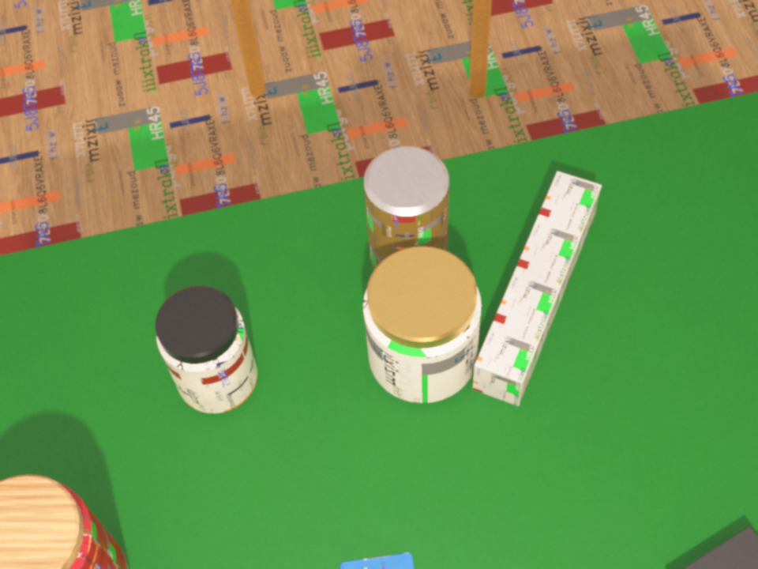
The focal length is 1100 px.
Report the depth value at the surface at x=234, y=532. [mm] About 839 mm from the camera.
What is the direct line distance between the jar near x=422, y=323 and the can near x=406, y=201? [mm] They're about 99 mm apart.
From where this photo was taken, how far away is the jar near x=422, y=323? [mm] It's about 801 mm away.
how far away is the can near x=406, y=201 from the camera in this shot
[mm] The camera is 837 mm from the can near x=406, y=201.
